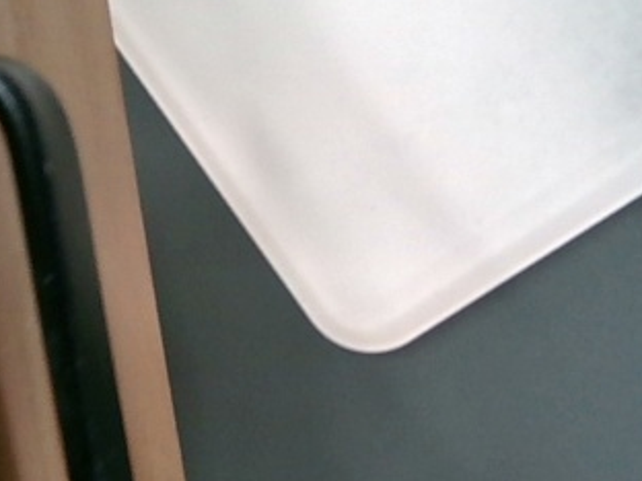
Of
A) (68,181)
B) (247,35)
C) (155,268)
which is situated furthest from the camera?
(155,268)

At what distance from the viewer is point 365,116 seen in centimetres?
38.0

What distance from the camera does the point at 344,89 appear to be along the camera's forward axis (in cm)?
38.0

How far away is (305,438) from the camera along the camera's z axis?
0.42 m

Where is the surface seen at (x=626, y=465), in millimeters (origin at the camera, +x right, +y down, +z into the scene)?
(147, 109, 385)

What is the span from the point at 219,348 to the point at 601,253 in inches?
7.74

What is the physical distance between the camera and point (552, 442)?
391mm

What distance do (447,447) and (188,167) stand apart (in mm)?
194

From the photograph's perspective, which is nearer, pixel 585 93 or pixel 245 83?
pixel 585 93

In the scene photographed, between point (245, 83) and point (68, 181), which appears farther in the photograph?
point (245, 83)

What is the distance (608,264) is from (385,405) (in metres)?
0.13

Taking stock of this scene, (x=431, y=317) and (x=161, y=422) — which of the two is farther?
(x=431, y=317)

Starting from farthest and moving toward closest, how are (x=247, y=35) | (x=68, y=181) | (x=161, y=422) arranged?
(x=247, y=35) > (x=161, y=422) > (x=68, y=181)

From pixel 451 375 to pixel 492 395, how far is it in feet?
0.07

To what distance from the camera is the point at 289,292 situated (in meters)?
0.41

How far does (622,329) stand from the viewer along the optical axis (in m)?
0.38

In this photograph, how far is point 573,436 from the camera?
38.8 cm

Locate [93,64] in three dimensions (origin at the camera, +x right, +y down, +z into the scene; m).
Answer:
(-0.071, -0.055, 0.243)

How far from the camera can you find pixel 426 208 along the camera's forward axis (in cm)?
38.1

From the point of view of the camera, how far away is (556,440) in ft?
1.28

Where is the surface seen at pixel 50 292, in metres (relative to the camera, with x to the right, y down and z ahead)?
(-0.045, 0.009, 0.129)

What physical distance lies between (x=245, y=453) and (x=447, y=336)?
0.422 ft

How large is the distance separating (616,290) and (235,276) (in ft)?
0.61
